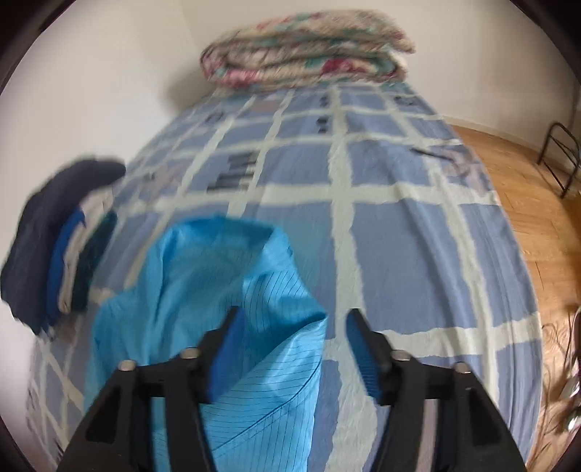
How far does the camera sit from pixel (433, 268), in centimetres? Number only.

20.1

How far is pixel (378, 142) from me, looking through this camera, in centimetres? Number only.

34.0

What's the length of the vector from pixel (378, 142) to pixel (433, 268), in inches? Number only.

9.9

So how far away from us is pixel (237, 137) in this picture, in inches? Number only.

17.5

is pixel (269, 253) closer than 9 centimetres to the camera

Nope.

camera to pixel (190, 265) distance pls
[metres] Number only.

0.228

